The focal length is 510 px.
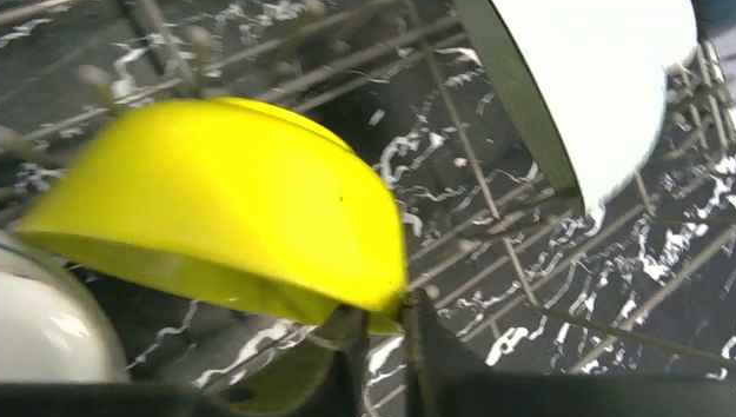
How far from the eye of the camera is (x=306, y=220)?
0.111 meters

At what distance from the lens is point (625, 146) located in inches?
6.16

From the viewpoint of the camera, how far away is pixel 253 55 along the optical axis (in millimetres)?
258

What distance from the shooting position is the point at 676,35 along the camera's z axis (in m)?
0.157

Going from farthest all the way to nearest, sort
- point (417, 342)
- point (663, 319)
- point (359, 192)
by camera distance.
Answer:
point (663, 319)
point (359, 192)
point (417, 342)

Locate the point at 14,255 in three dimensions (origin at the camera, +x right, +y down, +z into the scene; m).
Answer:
(-0.086, 0.012, 0.131)

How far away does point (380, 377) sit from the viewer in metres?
0.289

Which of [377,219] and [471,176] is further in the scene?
[471,176]

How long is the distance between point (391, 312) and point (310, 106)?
16.5cm

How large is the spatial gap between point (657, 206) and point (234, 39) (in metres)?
0.327

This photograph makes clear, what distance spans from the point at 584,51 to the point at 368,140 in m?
0.151

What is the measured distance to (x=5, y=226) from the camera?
0.219 metres

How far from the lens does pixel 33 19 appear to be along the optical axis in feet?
0.729

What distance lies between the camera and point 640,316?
0.370 metres

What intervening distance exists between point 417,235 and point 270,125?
18.6 centimetres

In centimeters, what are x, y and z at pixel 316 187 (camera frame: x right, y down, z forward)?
(-1.1, -0.4, 11.6)

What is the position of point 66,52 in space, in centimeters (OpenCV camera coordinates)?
(-12.5, -6.5, 22.7)

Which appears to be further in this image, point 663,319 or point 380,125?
point 663,319

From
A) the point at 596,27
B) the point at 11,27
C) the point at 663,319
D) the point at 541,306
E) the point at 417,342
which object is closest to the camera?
the point at 417,342

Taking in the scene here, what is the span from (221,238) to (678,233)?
15.94 inches

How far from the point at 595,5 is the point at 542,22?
0.065ft

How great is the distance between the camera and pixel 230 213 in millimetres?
106

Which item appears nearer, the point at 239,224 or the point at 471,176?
the point at 239,224
